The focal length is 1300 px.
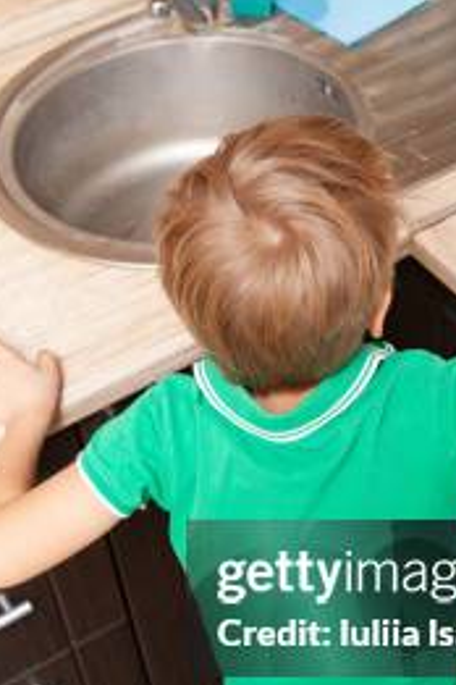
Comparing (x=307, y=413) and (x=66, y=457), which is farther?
(x=66, y=457)

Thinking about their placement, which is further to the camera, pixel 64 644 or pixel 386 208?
pixel 64 644

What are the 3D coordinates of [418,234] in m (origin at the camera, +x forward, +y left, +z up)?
(1.24, -0.18, 0.10)

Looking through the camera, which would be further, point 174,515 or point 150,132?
point 150,132

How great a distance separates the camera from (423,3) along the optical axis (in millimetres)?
1568

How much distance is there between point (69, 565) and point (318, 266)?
0.61m

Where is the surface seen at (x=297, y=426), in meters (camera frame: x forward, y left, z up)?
(0.99, -0.05, -0.06)

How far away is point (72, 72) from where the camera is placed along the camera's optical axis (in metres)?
1.54

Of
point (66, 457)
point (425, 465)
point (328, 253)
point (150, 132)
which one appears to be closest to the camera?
point (328, 253)

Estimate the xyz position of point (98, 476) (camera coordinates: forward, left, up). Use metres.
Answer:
(1.05, 0.10, -0.11)

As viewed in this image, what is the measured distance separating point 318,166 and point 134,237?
2.30 feet

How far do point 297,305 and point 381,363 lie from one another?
0.53 feet

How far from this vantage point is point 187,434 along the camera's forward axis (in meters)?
1.04

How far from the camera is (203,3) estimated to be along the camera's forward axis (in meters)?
1.57

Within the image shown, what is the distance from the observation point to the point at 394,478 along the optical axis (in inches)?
40.0

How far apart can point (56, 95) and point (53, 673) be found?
66 centimetres

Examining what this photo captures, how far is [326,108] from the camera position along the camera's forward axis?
154cm

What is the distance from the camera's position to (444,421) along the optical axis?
1.01 m

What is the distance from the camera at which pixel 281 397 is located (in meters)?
0.98

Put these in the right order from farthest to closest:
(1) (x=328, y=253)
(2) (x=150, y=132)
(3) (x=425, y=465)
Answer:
1. (2) (x=150, y=132)
2. (3) (x=425, y=465)
3. (1) (x=328, y=253)

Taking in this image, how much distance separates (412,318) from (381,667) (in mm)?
419

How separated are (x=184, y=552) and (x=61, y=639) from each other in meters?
0.36

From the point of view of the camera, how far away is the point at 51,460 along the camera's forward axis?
4.04 ft
